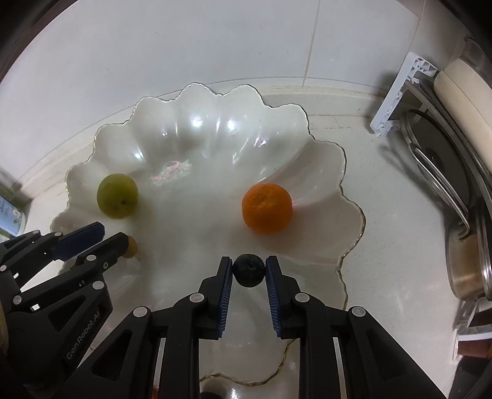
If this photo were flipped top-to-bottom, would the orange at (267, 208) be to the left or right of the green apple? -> right
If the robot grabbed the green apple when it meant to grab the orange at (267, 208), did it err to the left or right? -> left
